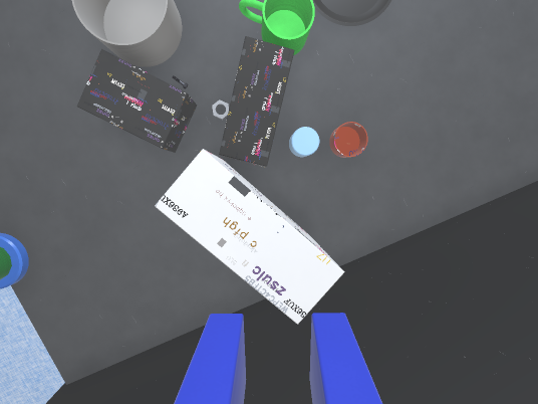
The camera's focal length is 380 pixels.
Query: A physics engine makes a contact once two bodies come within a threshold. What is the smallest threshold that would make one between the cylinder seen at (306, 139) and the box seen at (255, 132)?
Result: 2.8 centimetres.
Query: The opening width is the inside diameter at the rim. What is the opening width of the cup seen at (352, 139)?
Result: 5.1 centimetres.
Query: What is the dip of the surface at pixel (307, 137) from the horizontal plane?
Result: 0°.
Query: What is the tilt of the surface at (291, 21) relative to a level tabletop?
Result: 0°.
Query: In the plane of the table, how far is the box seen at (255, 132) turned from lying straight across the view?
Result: 76°.
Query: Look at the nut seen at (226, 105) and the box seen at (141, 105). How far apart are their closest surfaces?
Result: 2.5 centimetres.
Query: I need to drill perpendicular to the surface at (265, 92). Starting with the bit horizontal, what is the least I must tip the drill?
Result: 90°.
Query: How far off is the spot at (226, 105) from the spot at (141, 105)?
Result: 13.5 centimetres.
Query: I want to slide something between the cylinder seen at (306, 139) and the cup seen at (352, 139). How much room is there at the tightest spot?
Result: 2.4 centimetres.
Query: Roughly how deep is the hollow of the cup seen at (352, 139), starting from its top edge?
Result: 3.8 centimetres.
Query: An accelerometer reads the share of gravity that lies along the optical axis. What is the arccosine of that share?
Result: 4°.
